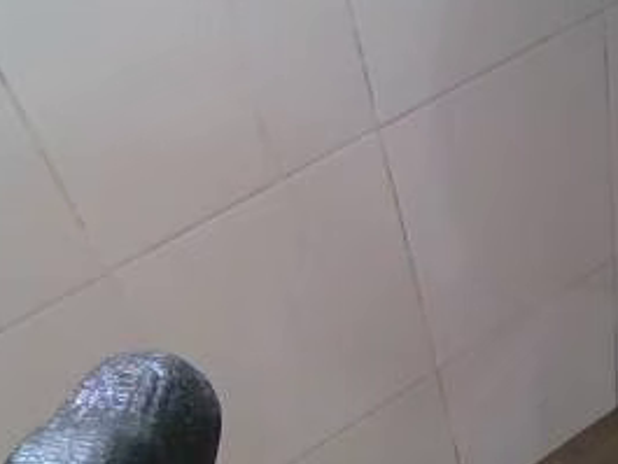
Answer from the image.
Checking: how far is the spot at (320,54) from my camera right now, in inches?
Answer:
about 22.1 in
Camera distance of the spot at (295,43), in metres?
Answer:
about 0.548 m
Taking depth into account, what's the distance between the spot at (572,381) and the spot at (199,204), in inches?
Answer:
about 18.2 in
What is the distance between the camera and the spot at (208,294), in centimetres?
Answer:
about 61.0 cm
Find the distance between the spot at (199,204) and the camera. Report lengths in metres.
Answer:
about 0.572 m
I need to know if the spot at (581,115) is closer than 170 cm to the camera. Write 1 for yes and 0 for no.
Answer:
1
